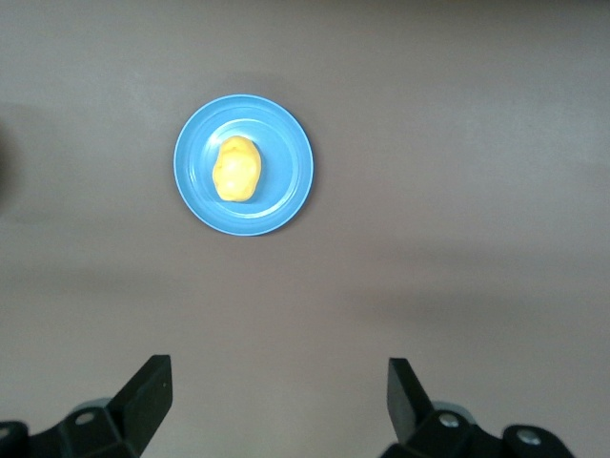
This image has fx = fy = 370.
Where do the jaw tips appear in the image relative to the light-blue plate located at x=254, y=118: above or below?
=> below
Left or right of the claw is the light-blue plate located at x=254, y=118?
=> left
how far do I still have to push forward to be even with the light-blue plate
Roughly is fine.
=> 39cm
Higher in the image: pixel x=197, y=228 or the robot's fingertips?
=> pixel x=197, y=228
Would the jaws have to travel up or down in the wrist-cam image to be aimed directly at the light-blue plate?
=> up
